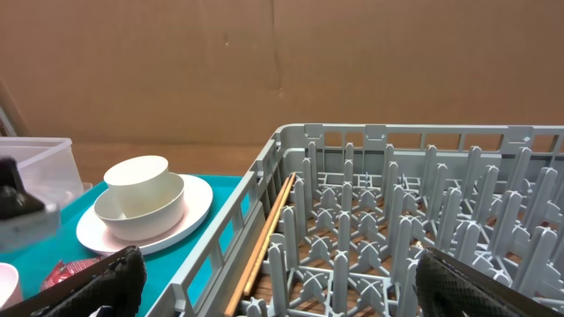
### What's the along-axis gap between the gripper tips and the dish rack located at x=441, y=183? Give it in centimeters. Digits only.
21.6

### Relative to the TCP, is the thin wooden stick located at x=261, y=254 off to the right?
no

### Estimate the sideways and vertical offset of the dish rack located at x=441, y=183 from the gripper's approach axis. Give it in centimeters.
right: 18.6, then down: 9.3

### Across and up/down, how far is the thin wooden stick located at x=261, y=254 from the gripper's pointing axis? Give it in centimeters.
left: 2.1, then down: 15.9

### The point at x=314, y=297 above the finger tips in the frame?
no

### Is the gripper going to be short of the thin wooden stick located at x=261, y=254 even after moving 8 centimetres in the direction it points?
yes

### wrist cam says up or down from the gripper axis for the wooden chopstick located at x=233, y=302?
down

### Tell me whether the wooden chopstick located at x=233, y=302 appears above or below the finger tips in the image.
below

